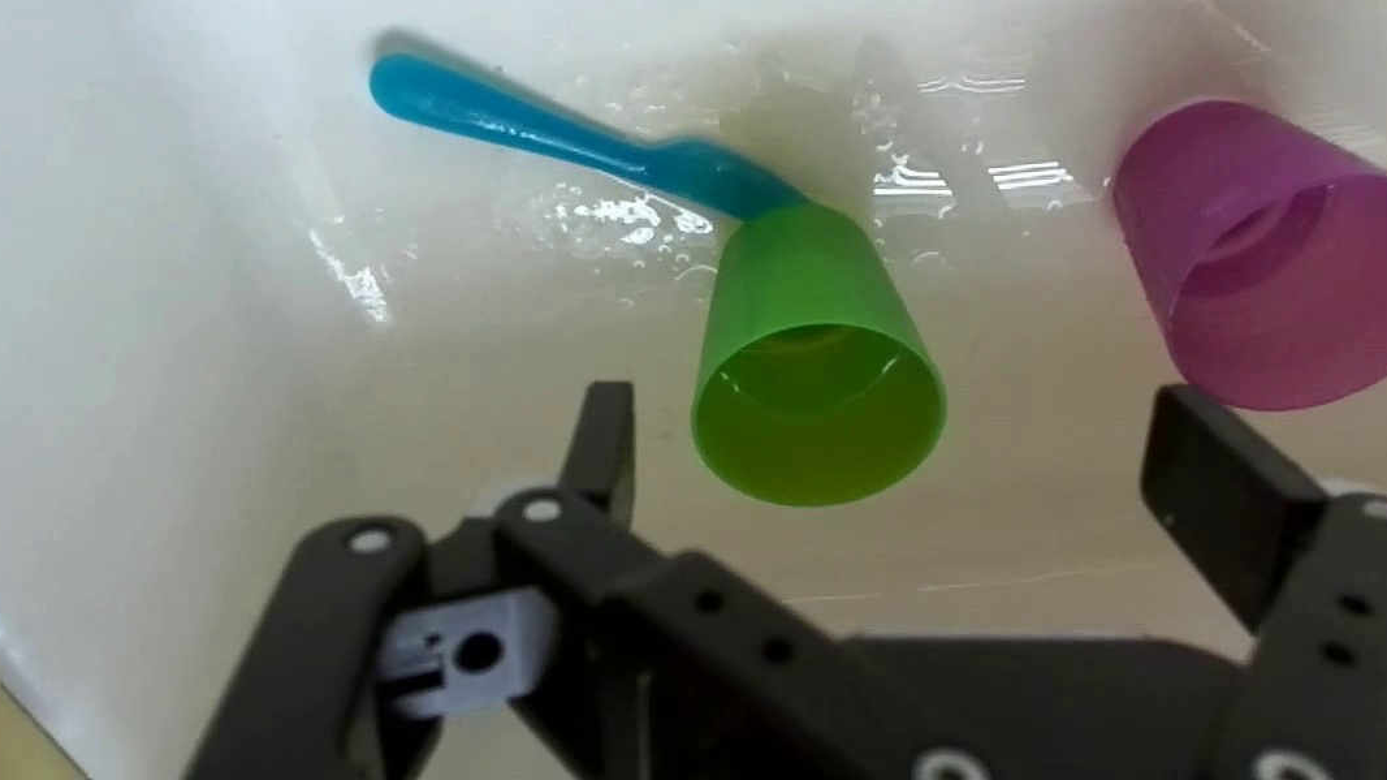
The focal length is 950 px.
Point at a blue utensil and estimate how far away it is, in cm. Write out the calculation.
Position in the image: (518, 124)
Opposite edges: (371, 75), (799, 201)
Span in pixels = sqrt((799 - 371)^2 + (201 - 75)^2) = 446 px
Physical span ≈ 14.8 cm
Distance from the camera = focal length * physical span / span in pixels = 950 * 14.8 / 446 = 31.5 cm
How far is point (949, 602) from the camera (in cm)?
44.4
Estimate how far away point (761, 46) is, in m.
0.31
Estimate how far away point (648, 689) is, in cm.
9.5
